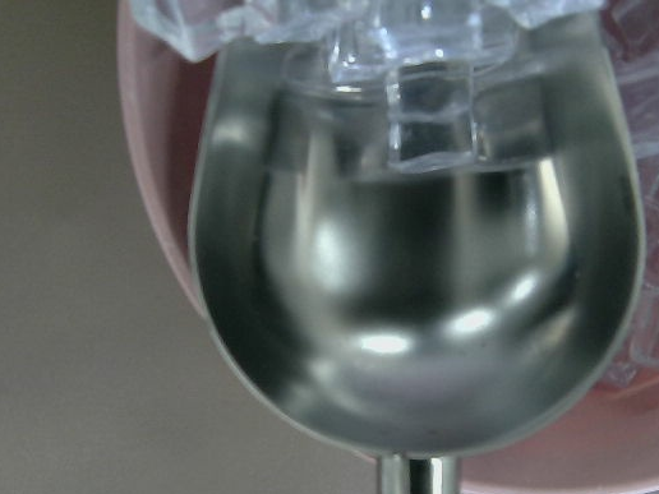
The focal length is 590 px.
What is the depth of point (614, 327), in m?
0.125
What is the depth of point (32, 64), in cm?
21.9
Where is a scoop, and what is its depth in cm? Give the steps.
Position in the image: (419, 318)
Endpoints: (216, 337), (632, 304)
Size in pixels = √((632 − 216)² + (337 − 304)²) = 417 px
Actual size ≈ 8.9 cm
Distance = focal length × actual size / size in pixels = 590 × 8.9 / 417 = 12.6 cm
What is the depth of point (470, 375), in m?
0.127
